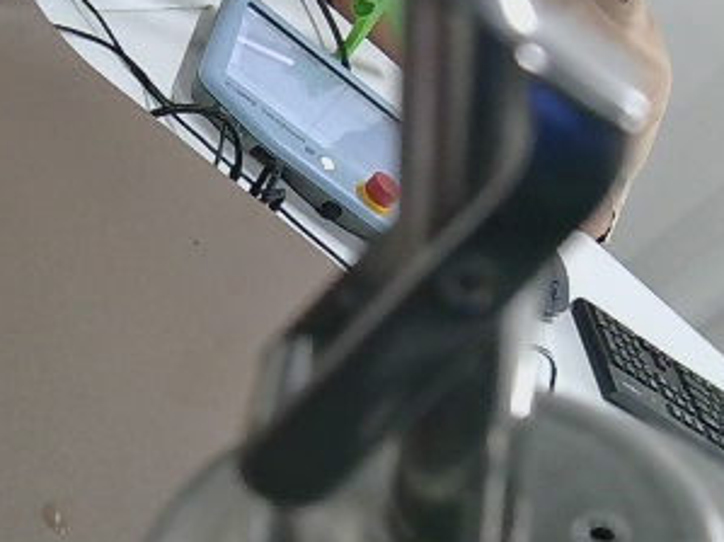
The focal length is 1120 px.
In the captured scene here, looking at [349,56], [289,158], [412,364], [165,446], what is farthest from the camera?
[349,56]

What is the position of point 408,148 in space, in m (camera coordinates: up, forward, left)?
(0.013, 0.121, -0.005)

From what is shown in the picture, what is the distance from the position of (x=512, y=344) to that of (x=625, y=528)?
3.4cm

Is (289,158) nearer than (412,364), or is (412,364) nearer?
(412,364)

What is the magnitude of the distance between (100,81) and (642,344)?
2.561 ft

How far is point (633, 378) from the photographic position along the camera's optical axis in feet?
3.678

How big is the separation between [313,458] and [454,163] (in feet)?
0.127

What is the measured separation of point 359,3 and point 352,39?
0.138 feet

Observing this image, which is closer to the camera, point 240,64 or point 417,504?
point 417,504

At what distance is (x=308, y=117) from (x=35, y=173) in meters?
0.471

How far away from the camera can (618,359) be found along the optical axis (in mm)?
1129

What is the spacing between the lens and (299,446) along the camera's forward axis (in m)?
0.128

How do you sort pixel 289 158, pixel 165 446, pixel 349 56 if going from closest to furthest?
pixel 165 446 → pixel 289 158 → pixel 349 56

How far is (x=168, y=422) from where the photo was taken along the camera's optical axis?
45.4 cm

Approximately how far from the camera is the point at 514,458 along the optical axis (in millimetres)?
135

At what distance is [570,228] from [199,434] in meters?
0.368

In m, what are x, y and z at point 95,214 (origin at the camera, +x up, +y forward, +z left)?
(0.026, 0.513, 0.123)

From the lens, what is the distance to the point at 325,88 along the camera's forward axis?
40.56 inches

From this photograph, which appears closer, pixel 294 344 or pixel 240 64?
pixel 294 344

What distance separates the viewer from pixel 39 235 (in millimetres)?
474

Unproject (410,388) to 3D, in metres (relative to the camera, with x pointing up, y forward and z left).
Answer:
(-0.013, 0.124, -0.005)

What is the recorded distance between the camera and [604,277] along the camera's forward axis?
1.334 m

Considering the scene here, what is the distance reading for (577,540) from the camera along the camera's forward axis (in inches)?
5.49
